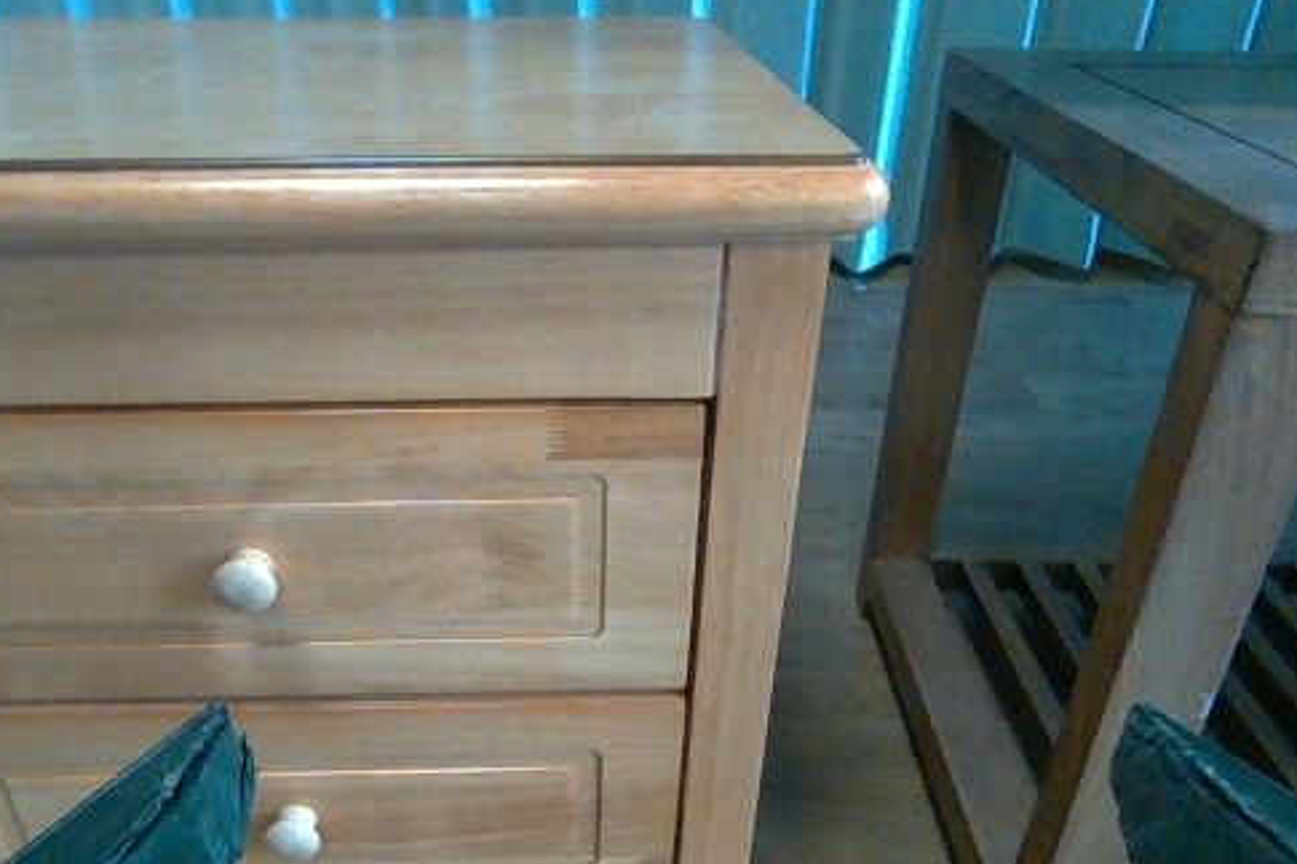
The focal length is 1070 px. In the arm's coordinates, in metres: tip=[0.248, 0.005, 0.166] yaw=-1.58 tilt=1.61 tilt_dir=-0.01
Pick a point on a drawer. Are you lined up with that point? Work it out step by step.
Drawer: at (12, 557)
Where the gripper would land if it went straight down: below the image
Error right in the image ≈ -0.243 m
Error up in the image ≈ 0.293 m
Image right, in the arm's axes = (cos(yaw), sin(yaw)) = (cos(-1.58), sin(-1.58)) = (-0.009, -1.000)
Image up, in the arm's axes = (-sin(yaw), cos(yaw)) = (1.000, -0.009)
Move = error right · image right + error up · image up = -0.243 · (-0.009, -1.000) + 0.293 · (1.000, -0.009) = (0.295, 0.240) m
Goal = tip + move = (0.248, 0.005) + (0.295, 0.240) = (0.543, 0.245) m
Distance to move = √(0.295² + 0.240²) = 0.380 m
Lined up (within 0.02 m)? 0.380 ≥ 0.02, so no
